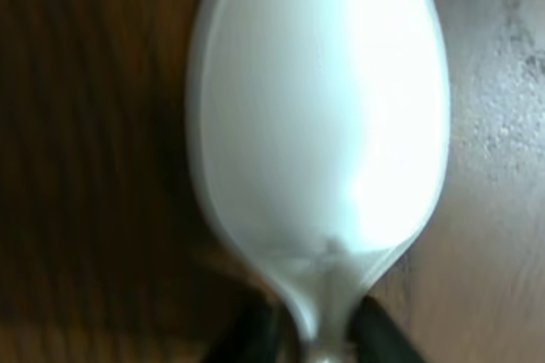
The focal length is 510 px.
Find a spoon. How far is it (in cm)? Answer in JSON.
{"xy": [318, 108], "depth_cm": 7.4}
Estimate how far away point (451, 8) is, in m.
0.072
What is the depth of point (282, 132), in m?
0.076
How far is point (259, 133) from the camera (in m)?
0.076
